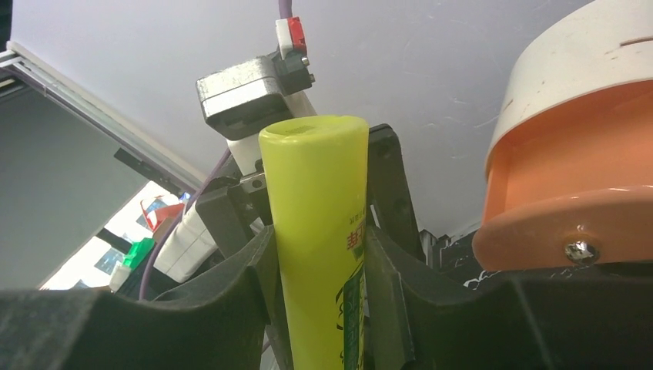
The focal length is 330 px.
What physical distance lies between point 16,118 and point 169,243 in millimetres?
3256

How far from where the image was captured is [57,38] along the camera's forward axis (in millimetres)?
668

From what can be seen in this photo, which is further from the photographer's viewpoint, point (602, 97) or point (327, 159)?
point (602, 97)

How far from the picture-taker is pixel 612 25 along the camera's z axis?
30.2 cm

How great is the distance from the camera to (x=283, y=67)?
0.547 feet

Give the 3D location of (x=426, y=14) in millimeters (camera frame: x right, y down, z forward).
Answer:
(148, -259, 492)

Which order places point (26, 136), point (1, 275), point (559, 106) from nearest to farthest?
point (559, 106), point (1, 275), point (26, 136)

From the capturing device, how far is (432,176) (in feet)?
2.202

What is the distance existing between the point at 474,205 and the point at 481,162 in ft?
0.351

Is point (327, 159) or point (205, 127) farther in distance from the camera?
point (205, 127)

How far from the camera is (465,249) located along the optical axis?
63.5 centimetres

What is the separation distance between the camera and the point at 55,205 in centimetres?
261.9

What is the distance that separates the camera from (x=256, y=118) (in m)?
0.187

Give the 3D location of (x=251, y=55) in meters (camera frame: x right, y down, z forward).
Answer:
(-0.135, -0.237, 0.595)

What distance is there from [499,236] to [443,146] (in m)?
0.367

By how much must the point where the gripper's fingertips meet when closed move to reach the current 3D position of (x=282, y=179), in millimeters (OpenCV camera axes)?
(-14, -22, -30)

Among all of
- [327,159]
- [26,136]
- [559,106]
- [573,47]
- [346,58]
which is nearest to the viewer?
[327,159]

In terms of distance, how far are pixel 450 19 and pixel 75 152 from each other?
322.7 cm

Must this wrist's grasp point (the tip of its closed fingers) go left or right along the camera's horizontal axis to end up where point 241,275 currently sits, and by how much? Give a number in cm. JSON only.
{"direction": "left", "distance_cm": 2.0}

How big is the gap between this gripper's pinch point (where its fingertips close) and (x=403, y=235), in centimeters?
6.3

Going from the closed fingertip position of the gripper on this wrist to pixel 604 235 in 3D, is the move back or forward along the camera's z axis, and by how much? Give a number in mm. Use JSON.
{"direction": "forward", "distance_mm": 85}

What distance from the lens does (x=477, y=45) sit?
503 mm

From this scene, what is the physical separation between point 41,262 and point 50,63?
2516 millimetres

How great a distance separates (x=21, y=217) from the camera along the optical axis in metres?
2.508

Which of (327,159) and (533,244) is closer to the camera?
(327,159)

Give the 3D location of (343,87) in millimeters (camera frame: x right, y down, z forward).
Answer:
(30, -180, 595)

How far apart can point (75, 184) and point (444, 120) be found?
3109mm
